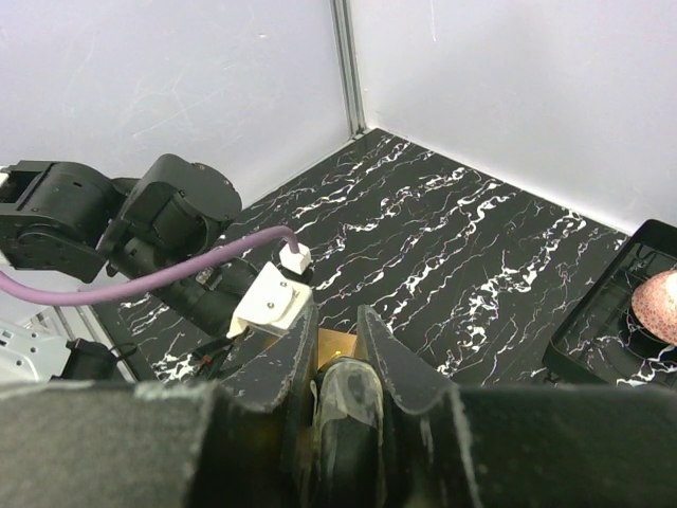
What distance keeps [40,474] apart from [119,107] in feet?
2.583

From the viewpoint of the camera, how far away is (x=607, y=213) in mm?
705

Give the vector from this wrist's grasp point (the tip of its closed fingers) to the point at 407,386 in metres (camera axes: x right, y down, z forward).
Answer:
(0.014, 0.004, -0.074)

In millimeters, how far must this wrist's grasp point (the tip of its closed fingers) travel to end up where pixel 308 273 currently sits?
176

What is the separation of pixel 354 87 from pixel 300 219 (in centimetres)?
38.0

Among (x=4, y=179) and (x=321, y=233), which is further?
(x=321, y=233)

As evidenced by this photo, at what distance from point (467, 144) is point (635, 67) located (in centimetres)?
32.9

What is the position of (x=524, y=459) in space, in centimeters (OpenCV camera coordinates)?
(1.3, 1.5, 3.0)

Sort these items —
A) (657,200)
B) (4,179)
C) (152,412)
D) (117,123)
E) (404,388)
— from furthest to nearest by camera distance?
(117,123), (657,200), (4,179), (404,388), (152,412)

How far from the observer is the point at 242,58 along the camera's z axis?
30.89 inches

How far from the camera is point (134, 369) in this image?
640mm

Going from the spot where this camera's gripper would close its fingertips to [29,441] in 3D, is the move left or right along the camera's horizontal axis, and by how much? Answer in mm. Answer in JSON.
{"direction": "left", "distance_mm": 22}

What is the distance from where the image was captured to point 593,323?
58.2 centimetres

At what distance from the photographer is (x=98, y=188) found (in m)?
0.312

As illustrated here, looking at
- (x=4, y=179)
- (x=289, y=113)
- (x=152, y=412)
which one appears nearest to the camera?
(x=152, y=412)

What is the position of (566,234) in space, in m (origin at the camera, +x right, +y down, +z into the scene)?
(0.381, -0.041, 0.700)

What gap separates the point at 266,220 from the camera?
0.840m

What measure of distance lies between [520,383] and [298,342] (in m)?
0.517

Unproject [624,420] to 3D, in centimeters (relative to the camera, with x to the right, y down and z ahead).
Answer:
(2.2, 1.3, 3.2)

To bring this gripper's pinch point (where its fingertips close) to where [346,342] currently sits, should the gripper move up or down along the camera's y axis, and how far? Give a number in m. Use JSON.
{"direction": "down", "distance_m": 0.061}

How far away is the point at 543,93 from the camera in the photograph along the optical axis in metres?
0.668

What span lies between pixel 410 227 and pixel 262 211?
1.018 ft

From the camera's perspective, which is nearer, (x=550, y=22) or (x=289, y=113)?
(x=550, y=22)

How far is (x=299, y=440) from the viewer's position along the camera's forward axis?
7.4 centimetres

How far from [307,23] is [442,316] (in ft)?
2.121

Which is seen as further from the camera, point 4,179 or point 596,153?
point 596,153

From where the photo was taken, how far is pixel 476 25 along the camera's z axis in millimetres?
684
